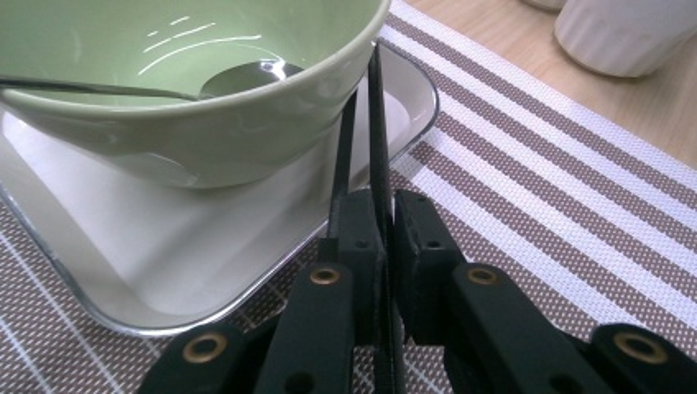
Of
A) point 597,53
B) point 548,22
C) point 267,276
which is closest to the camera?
point 267,276

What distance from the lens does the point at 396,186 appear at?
5.81 inches

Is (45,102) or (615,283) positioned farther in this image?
(615,283)

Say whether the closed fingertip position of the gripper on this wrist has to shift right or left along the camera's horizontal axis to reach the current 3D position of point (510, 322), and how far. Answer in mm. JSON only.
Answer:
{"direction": "right", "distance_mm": 16}

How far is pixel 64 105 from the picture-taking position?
0.07 m

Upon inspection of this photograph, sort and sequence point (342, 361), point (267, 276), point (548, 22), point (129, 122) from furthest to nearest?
point (548, 22) > point (267, 276) > point (129, 122) > point (342, 361)

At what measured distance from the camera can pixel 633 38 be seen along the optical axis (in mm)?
178

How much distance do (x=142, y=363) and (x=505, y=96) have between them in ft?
0.64

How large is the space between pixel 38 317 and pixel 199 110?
95 mm

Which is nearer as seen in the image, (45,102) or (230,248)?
(45,102)

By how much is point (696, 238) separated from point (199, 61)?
227 millimetres

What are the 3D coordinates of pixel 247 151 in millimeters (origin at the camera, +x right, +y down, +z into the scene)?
(-27, -12, 95)

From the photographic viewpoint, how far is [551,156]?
0.546ft

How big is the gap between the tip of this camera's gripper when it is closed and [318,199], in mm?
37

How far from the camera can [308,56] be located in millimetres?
158

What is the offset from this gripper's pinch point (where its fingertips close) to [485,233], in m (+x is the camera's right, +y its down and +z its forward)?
(0.045, 0.007, 0.029)

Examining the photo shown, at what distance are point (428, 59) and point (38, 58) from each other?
0.17 m

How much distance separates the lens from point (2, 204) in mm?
129

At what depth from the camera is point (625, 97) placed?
19.5 cm

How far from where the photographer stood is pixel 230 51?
161mm

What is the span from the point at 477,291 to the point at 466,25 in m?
0.20

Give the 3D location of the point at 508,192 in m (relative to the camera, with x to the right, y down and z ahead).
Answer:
(0.069, -0.002, 0.153)

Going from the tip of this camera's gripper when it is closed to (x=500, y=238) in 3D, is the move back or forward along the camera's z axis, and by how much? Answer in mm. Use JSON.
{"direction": "forward", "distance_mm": 28}

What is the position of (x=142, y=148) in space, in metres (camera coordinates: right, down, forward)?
(-0.048, -0.011, 0.083)

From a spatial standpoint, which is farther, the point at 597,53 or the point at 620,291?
the point at 597,53

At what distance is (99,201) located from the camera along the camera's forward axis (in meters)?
0.13

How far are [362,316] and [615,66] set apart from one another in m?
0.21
